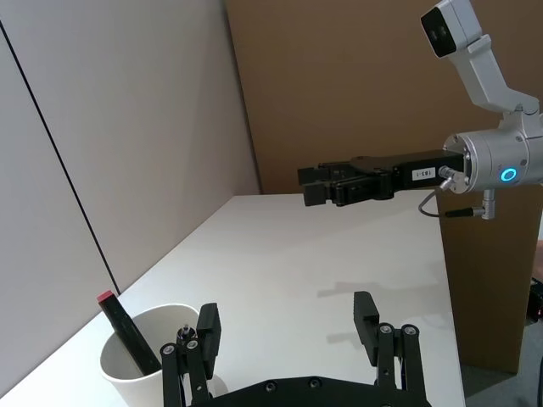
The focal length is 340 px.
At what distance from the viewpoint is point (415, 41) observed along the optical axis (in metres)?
0.712

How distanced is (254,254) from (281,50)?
51.5 cm

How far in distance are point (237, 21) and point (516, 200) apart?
2.602 ft

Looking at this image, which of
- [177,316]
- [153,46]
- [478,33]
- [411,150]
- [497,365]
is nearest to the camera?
[478,33]

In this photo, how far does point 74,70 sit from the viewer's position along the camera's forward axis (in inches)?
19.46

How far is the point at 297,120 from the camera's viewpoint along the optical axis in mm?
885

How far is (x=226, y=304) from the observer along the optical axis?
0.494m

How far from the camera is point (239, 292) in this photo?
516 millimetres

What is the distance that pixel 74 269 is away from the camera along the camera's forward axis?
1.626ft

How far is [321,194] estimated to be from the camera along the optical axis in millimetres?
288

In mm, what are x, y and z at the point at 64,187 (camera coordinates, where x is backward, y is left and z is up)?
(-482, 303, 17)

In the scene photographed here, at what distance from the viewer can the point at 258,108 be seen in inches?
35.88

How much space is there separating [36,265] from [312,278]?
0.390 meters

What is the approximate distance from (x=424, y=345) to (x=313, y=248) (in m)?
0.269

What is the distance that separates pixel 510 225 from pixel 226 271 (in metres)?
0.684

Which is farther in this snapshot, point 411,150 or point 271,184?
point 271,184

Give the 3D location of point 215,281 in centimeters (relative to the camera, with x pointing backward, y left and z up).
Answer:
(-55.7, 9.6, -13.8)

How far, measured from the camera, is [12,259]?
1.371 ft

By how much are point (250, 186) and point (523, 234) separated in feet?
2.348

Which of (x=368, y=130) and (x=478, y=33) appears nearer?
(x=478, y=33)

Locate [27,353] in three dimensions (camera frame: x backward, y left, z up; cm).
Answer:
(-43.2, 32.0, -20.1)

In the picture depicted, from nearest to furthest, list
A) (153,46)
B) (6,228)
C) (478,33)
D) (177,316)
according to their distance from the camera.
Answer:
(478,33)
(177,316)
(6,228)
(153,46)

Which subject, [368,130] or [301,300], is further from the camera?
[368,130]
